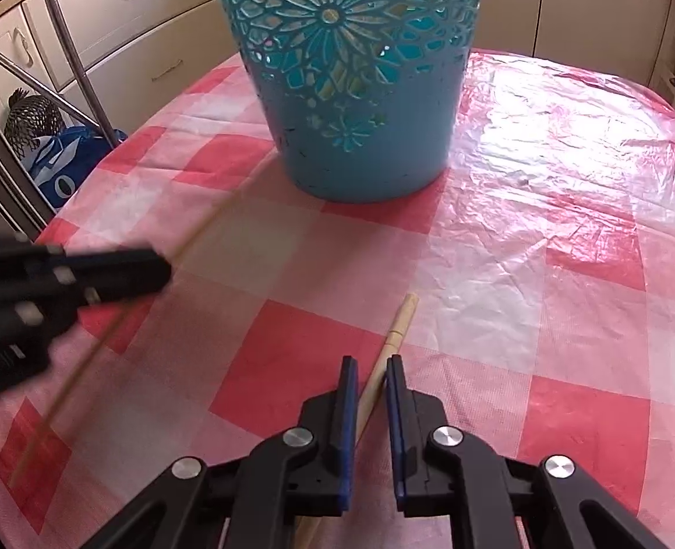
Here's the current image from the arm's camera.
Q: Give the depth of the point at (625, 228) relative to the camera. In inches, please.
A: 5.7 in
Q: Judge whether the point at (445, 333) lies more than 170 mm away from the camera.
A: no
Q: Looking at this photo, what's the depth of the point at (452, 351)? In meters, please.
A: 0.128 m
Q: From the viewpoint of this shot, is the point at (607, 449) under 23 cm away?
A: yes
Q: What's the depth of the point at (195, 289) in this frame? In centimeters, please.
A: 16.4 cm
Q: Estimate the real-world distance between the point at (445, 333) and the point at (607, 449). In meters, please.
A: 0.081 m
